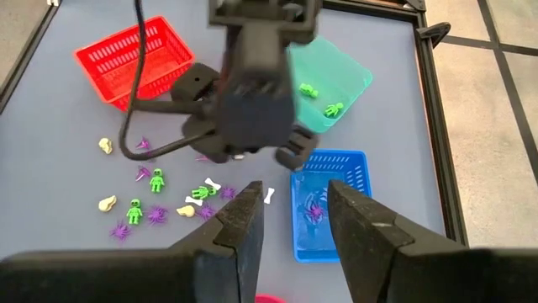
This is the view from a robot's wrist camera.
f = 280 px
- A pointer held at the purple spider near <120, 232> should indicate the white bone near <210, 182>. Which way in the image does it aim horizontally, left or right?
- Right.
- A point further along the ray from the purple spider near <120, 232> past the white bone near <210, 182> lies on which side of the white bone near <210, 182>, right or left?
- Right.
